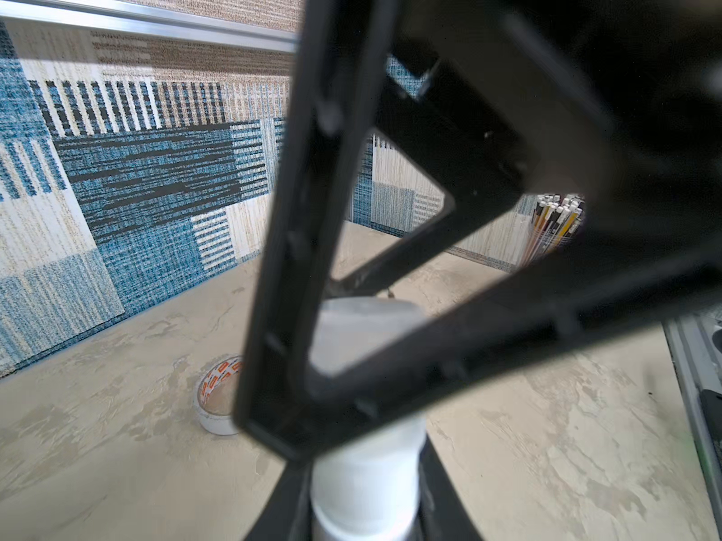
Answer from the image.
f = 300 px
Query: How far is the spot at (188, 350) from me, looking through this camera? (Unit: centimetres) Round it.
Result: 43 cm
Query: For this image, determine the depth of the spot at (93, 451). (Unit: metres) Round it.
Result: 0.32 m
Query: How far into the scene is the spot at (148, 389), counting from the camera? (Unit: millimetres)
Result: 379 mm
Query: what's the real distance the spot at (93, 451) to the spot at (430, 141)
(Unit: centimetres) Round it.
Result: 42 cm
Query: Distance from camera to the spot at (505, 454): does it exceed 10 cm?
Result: Yes
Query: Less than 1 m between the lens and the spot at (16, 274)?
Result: Yes
